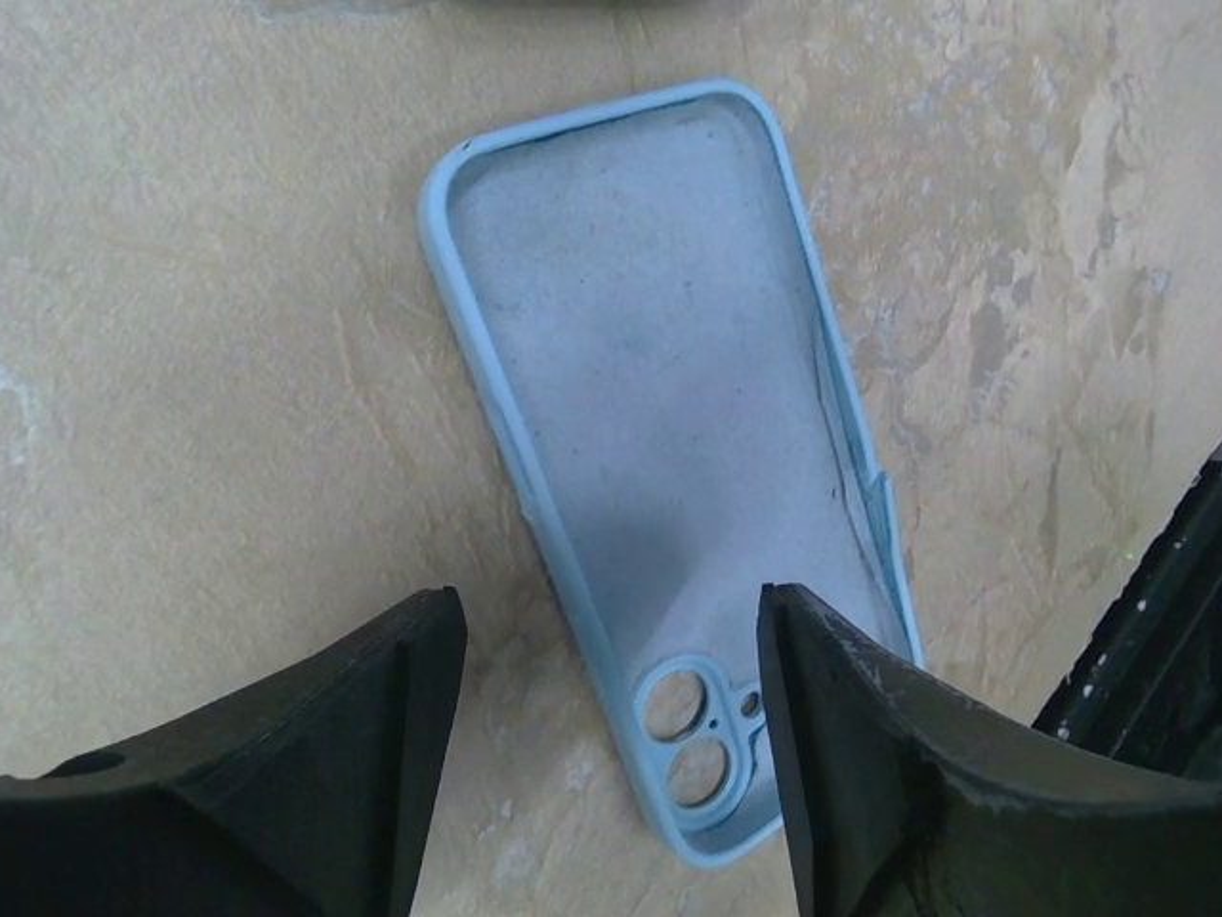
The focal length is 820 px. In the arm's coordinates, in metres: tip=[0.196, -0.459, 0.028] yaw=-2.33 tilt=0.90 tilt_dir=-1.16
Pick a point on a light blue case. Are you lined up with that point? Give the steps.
Light blue case: at (615, 234)
Where the gripper would land if it went straight down: (586, 594)
Gap right in the image ≈ 0.006 m
Gap up in the image ≈ 0.071 m
Image right, in the arm's axes = (cos(yaw), sin(yaw)) = (cos(-2.33), sin(-2.33)) = (-0.688, -0.725)
Image up, in the arm's axes = (-sin(yaw), cos(yaw)) = (0.725, -0.688)
Move = gap right × image right + gap up × image up = 0.006 × (-0.688, -0.725) + 0.071 × (0.725, -0.688) = (0.047, -0.053) m
Target = tip + move = (0.196, -0.459) + (0.047, -0.053) = (0.243, -0.512) m
Length of the move = √(0.047² + (-0.053)²) = 0.071 m
Lined up (within 0.02 m)? 0.071 ≥ 0.02, so no
